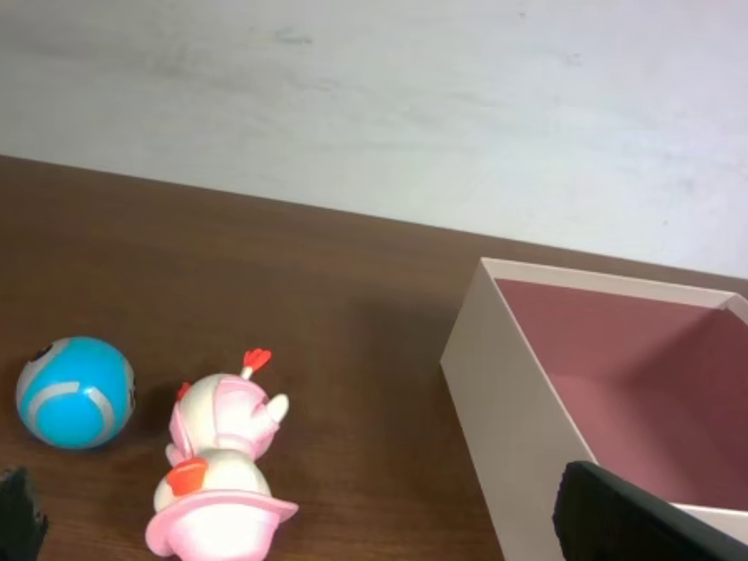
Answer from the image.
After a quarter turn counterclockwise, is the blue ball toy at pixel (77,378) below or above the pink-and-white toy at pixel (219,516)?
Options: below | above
below

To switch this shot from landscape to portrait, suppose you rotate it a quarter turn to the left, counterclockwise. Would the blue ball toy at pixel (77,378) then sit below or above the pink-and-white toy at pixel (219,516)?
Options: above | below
below

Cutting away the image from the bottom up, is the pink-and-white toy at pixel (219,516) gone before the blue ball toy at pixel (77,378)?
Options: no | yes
yes

